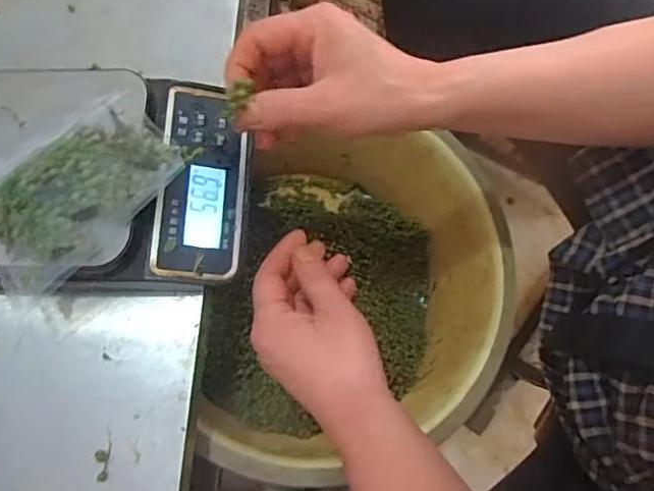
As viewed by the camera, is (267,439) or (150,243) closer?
(150,243)

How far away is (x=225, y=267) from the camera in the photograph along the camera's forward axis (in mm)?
404

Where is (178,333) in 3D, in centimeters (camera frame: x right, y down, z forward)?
(-10.5, 6.3, 41.4)

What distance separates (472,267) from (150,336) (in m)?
0.325

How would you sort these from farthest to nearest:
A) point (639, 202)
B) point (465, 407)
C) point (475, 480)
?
point (475, 480) → point (465, 407) → point (639, 202)

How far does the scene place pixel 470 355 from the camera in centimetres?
53.9

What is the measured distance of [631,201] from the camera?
42.8cm

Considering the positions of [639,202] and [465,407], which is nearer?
[639,202]

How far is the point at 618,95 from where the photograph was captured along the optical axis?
33.8cm

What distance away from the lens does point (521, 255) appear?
882 mm

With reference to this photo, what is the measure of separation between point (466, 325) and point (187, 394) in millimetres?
290

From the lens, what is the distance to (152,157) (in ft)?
1.236

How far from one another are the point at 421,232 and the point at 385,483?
37.8cm

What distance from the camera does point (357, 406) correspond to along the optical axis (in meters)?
0.323

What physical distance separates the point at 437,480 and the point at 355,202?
0.418 meters

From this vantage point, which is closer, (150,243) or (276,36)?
(276,36)

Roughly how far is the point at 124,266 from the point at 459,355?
1.063ft

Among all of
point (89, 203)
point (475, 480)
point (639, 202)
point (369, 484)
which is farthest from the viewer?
point (475, 480)

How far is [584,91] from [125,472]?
1.237 ft

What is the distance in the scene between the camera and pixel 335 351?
0.337 m

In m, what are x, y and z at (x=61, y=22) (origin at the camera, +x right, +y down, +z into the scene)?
(-0.224, -0.188, 0.487)

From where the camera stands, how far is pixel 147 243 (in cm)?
38.9

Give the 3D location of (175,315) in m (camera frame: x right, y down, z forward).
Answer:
(-0.109, 0.050, 0.418)
